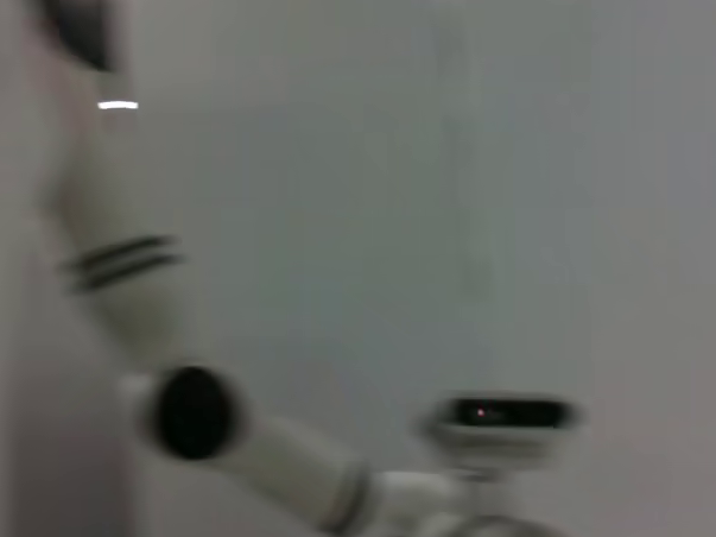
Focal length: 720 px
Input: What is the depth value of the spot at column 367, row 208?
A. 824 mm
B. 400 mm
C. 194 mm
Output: A
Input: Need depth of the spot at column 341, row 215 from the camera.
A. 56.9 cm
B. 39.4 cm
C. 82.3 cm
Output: C
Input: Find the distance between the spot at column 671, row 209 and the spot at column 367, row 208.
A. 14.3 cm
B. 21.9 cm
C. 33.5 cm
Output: C
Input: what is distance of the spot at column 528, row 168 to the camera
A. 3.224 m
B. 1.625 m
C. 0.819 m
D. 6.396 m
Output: C
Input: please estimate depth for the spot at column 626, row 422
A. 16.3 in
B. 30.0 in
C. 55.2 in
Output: B
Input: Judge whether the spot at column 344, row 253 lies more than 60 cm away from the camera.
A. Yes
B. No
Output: A
